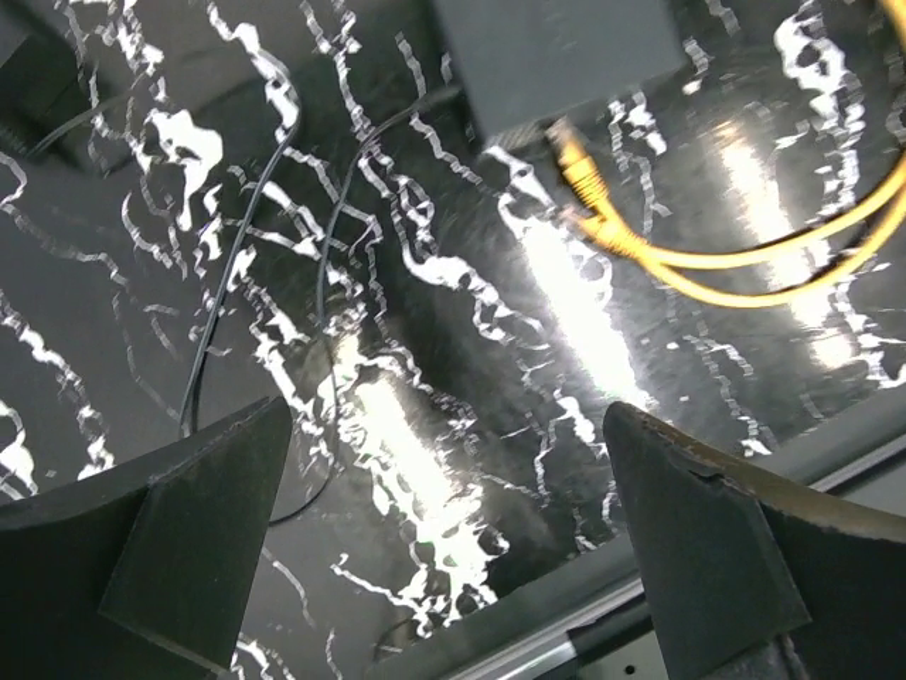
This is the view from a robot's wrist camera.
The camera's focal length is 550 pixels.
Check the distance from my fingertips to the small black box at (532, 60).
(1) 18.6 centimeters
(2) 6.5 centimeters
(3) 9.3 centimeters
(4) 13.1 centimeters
1
